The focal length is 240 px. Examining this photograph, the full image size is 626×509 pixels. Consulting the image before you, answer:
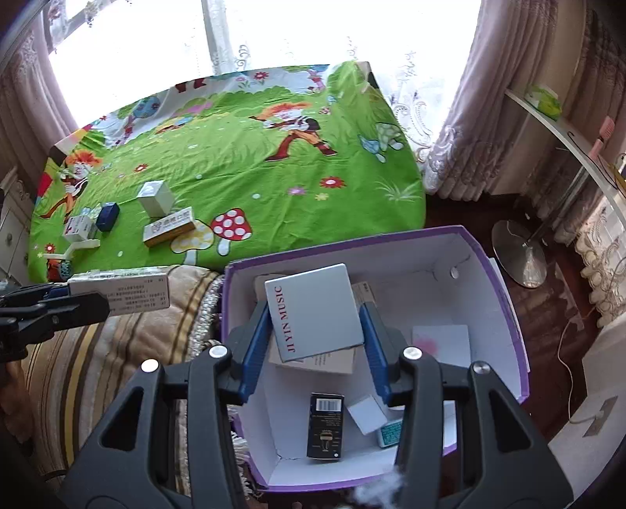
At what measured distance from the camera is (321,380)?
10.43 inches

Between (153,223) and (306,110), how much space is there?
394mm

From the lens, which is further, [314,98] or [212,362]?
[314,98]

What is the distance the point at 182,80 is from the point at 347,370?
3.083 feet

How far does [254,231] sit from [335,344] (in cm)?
21.1

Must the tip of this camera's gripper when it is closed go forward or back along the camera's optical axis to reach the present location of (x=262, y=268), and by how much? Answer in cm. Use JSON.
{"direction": "forward", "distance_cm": 13.3}

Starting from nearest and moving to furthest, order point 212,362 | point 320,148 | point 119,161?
point 212,362
point 320,148
point 119,161

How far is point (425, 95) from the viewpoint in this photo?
0.797 metres

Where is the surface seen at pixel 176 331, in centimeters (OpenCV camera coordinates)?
(-11.7, 7.3, 16.6)

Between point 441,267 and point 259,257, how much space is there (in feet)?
0.880

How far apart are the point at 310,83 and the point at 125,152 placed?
0.533 meters

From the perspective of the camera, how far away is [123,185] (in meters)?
0.359

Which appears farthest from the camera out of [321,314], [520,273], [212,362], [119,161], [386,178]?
[520,273]

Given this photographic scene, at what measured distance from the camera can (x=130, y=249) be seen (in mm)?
272

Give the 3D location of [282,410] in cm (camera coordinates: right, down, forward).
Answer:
(-4.3, 20.7, 24.4)

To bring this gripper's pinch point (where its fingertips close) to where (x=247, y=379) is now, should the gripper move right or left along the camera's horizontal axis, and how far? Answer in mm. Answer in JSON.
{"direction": "left", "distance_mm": 25}

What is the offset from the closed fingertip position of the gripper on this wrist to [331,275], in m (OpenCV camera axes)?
(0.006, -0.021, -0.015)

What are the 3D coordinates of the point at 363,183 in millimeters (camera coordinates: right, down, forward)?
(65, -84, 324)

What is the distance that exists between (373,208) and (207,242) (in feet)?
0.701

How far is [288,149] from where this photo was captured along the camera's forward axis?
385 mm

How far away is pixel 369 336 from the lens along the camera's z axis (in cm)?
9.4

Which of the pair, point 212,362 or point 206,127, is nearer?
point 212,362

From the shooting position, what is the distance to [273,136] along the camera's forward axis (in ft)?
1.349

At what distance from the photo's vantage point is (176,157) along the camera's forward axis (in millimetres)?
393

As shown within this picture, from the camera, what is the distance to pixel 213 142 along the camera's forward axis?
1.362 ft

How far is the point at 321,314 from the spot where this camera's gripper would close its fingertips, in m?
0.024
